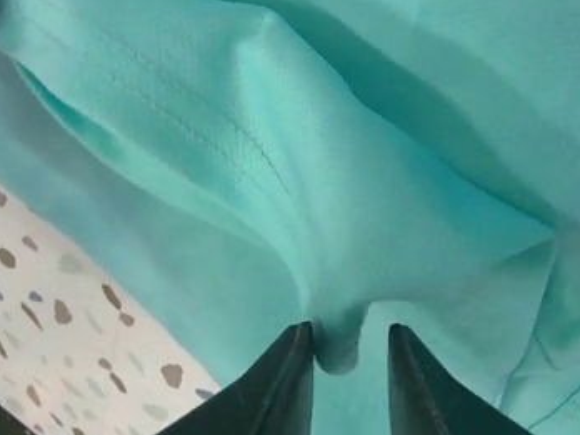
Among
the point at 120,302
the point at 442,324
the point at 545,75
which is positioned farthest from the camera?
the point at 120,302

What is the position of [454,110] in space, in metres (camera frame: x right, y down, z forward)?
(0.038, -0.025, 0.151)

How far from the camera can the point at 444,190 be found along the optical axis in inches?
5.73

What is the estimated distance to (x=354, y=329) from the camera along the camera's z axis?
0.142 metres

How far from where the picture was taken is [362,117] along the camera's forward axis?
0.484 ft

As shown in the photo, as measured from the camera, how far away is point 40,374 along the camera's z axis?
39.9 centimetres

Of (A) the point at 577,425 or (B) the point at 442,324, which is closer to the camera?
(B) the point at 442,324

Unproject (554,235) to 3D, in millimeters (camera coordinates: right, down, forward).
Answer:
(61, 4, 147)

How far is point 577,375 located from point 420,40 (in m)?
0.096

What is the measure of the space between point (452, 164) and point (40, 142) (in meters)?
0.173

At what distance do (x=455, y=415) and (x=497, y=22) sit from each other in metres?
0.085

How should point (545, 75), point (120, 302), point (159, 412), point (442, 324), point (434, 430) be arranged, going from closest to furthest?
point (434, 430) → point (545, 75) → point (442, 324) → point (120, 302) → point (159, 412)

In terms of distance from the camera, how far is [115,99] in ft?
0.560

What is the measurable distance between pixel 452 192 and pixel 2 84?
0.189 meters

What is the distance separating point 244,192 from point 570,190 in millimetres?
79

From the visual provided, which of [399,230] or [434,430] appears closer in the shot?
[434,430]

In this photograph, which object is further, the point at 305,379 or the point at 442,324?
the point at 442,324

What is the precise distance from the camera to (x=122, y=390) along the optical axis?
13.83 inches

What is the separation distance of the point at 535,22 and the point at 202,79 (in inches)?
3.03

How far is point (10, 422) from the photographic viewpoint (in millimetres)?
474

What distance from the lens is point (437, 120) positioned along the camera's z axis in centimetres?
15.7

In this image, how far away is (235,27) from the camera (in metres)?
0.156

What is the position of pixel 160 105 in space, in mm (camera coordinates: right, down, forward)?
(-31, -27, 167)
